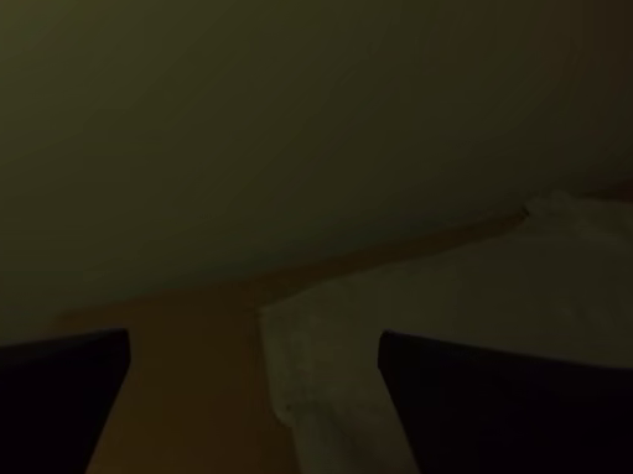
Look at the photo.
Say the depth of point 233,361.
A: 52.4 cm
B: 36.1 cm
=> B
Distance from point 191,245 to point 351,66?
A: 6.9 cm
B: 15.0 cm
C: 32.6 cm
=> C
What is the depth value of point 191,245?
A: 216.7 cm
B: 56.6 cm
C: 424.1 cm
D: 110.8 cm
=> B
